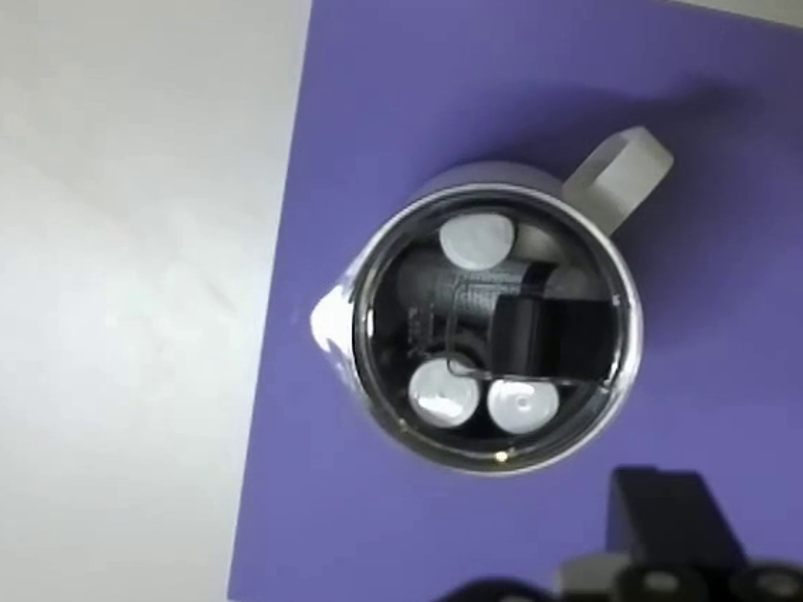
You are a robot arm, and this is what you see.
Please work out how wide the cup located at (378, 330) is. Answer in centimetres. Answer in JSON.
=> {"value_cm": 8.1}
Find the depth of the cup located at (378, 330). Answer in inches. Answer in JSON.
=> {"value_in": 11.8}
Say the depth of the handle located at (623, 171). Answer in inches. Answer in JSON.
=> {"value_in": 11.6}
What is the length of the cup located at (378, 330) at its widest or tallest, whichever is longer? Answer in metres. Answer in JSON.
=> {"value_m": 0.114}
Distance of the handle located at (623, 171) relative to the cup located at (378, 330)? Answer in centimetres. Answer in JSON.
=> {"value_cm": 8.3}
